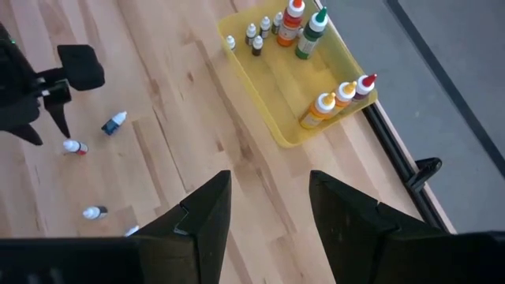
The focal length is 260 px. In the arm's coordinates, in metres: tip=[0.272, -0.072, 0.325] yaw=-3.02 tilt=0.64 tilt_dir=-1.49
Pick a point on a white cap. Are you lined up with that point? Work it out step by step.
White cap: pixel (251, 28)
Spot straight below the gripper: (250, 205)
Gap right in the image ≈ 0.000 m
Gap up in the image ≈ 0.312 m
Image right, in the arm's axes = (cos(yaw), sin(yaw)) = (cos(-3.02), sin(-3.02)) = (-0.993, -0.121)
Image up, in the arm's axes = (-sin(yaw), cos(yaw)) = (0.121, -0.993)
Move = gap right × image right + gap up × image up = 0.000 × (-0.993, -0.121) + 0.312 × (0.121, -0.993) = (0.038, -0.310) m
New position = tip + move = (0.272, -0.072) + (0.038, -0.310) = (0.310, -0.382) m
Length of the move = √(0.038² + (-0.310)²) = 0.312 m
Lined up (within 0.02 m)? 0.312 ≥ 0.02, so no
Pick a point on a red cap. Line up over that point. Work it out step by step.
Red cap: pixel (368, 80)
Spot straight below the gripper: (250, 205)
Gap right in the image ≈ 0.179 m
Gap up in the image ≈ 0.184 m
Image right, in the arm's axes = (cos(yaw), sin(yaw)) = (cos(-3.02), sin(-3.02)) = (-0.993, -0.121)
Image up, in the arm's axes = (-sin(yaw), cos(yaw)) = (0.121, -0.993)
Move = gap right × image right + gap up × image up = 0.179 × (-0.993, -0.121) + 0.184 × (0.121, -0.993) = (-0.155, -0.204) m
New position = tip + move = (0.272, -0.072) + (-0.155, -0.204) = (0.117, -0.276) m
Length of the move = √((-0.155)² + (-0.204)²) = 0.256 m
Lined up before moving (within 0.02 m)? 0.256 ≥ 0.02, so no
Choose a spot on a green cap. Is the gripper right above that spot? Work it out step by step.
Green cap: pixel (321, 15)
Spot straight below the gripper: (250, 205)
Gap right in the image ≈ 0.112 m
Gap up in the image ≈ 0.295 m
Image right, in the arm's axes = (cos(yaw), sin(yaw)) = (cos(-3.02), sin(-3.02)) = (-0.993, -0.121)
Image up, in the arm's axes = (-sin(yaw), cos(yaw)) = (0.121, -0.993)
Move = gap right × image right + gap up × image up = 0.112 × (-0.993, -0.121) + 0.295 × (0.121, -0.993) = (-0.076, -0.306) m
New position = tip + move = (0.272, -0.072) + (-0.076, -0.306) = (0.196, -0.378) m
Length of the move = √((-0.076)² + (-0.306)²) = 0.315 m
Lined up (within 0.02 m)? 0.315 ≥ 0.02, so no
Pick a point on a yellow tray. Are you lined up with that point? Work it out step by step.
Yellow tray: pixel (285, 80)
Spot straight below the gripper: (250, 205)
Gap right in the image ≈ 0.067 m
Gap up in the image ≈ 0.235 m
Image right, in the arm's axes = (cos(yaw), sin(yaw)) = (cos(-3.02), sin(-3.02)) = (-0.993, -0.121)
Image up, in the arm's axes = (-sin(yaw), cos(yaw)) = (0.121, -0.993)
Move = gap right × image right + gap up × image up = 0.067 × (-0.993, -0.121) + 0.235 × (0.121, -0.993) = (-0.038, -0.241) m
New position = tip + move = (0.272, -0.072) + (-0.038, -0.241) = (0.234, -0.313) m
Length of the move = √((-0.038)² + (-0.241)²) = 0.244 m
Lined up (within 0.02 m)? 0.244 ≥ 0.02, so no
